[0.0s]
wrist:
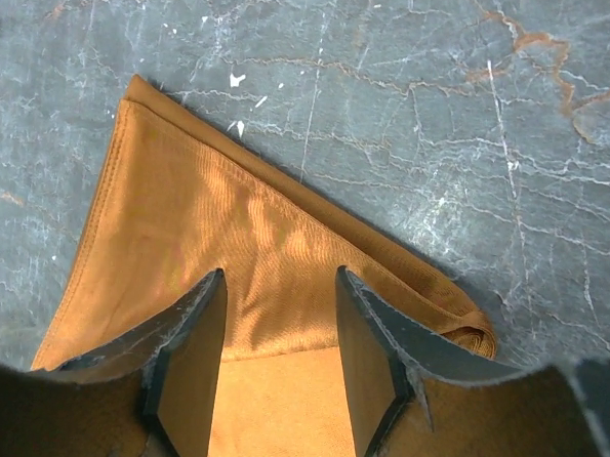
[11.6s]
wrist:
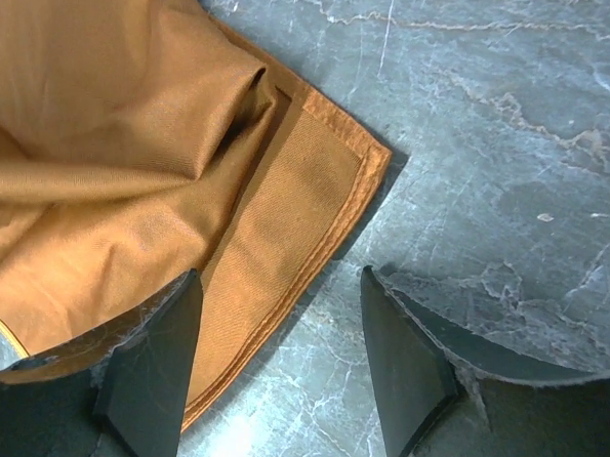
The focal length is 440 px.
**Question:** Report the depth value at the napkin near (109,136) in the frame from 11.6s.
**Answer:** 20.6 centimeters.

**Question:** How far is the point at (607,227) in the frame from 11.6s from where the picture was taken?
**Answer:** 12.0 centimeters.

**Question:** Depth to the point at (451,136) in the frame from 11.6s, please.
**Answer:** 13.9 centimeters.

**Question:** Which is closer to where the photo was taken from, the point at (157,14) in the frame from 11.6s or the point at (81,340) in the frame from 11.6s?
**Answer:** The point at (81,340) in the frame from 11.6s.

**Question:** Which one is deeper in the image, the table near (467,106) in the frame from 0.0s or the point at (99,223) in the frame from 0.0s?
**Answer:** The point at (99,223) in the frame from 0.0s.

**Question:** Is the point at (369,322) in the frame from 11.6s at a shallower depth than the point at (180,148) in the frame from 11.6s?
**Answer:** Yes.

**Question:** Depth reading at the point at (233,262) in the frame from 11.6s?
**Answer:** 18.2 centimeters.

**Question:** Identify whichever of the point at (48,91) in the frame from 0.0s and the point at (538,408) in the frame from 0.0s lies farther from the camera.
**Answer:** The point at (48,91) in the frame from 0.0s.

